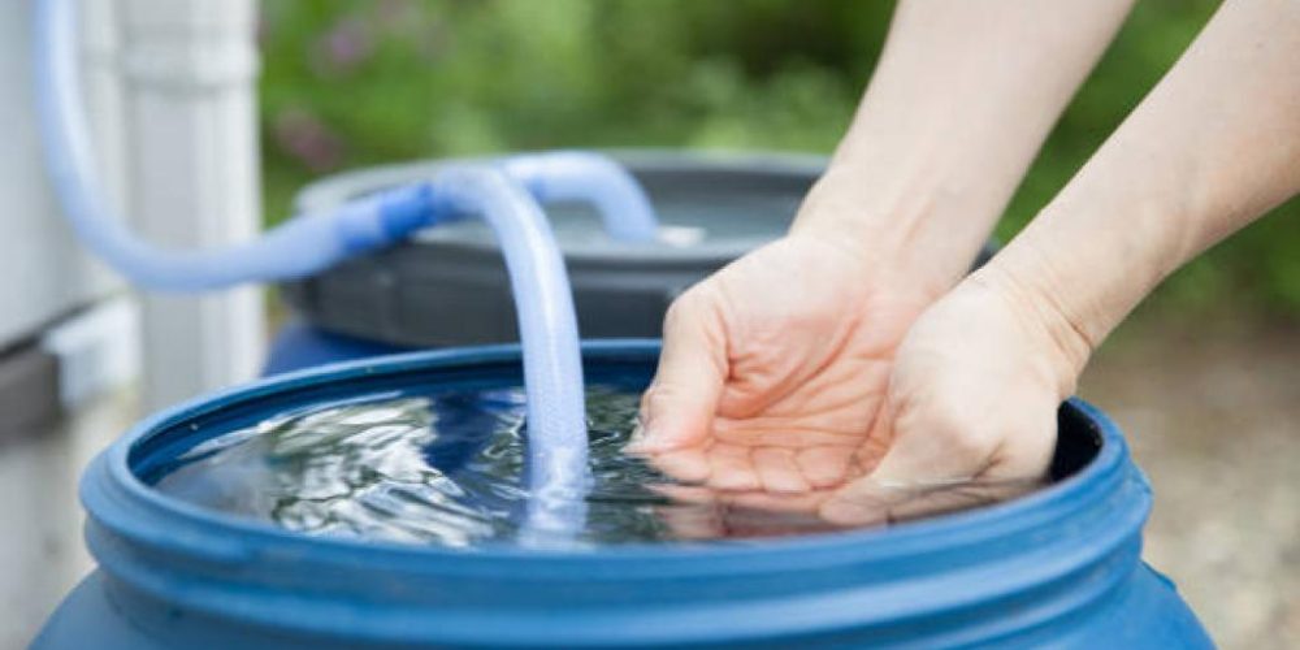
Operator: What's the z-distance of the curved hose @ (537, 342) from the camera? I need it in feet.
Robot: 4.5 ft
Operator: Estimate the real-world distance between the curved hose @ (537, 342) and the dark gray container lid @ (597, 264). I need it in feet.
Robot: 1.0 ft
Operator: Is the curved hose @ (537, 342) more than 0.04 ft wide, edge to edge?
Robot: yes
